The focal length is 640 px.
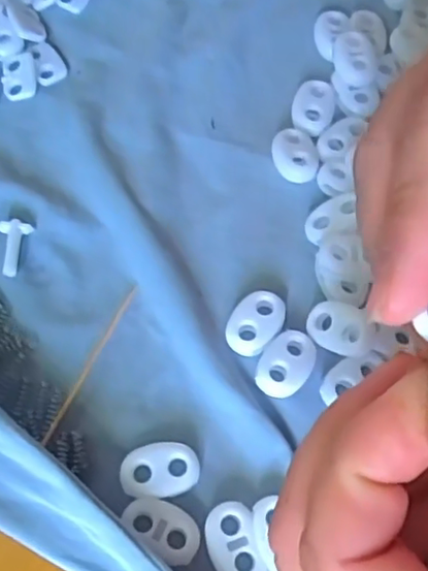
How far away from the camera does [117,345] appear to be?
20.0 centimetres

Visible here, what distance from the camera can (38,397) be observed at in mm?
191

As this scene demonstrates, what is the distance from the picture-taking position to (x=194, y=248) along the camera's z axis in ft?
0.694

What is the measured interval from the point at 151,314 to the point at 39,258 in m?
0.042

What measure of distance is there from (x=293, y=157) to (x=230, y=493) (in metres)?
0.113

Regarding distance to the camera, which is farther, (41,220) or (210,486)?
(41,220)

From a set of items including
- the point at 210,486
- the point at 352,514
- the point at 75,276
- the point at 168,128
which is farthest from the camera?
the point at 168,128

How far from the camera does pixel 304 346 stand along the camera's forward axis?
19.7 centimetres

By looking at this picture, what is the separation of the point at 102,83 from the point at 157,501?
15.0 cm

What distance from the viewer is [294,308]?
0.674 ft

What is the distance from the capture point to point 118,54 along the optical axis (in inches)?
9.62

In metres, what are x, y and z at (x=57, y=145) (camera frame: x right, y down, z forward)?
(-0.055, -0.049, 0.226)

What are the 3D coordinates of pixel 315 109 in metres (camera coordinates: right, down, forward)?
(0.036, -0.063, 0.231)

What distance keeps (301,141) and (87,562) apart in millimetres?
149

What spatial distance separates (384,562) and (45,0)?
233mm

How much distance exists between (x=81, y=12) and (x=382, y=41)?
4.58 inches

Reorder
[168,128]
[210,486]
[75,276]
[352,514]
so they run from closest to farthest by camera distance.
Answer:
1. [352,514]
2. [210,486]
3. [75,276]
4. [168,128]

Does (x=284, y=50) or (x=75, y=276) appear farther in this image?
(x=284, y=50)

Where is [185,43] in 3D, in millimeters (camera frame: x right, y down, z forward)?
(-11, -92, 245)

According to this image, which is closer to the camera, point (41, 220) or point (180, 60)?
point (41, 220)

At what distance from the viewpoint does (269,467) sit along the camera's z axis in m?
0.185

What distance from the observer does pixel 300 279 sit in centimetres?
21.0

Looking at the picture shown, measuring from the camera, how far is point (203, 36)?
0.808 ft
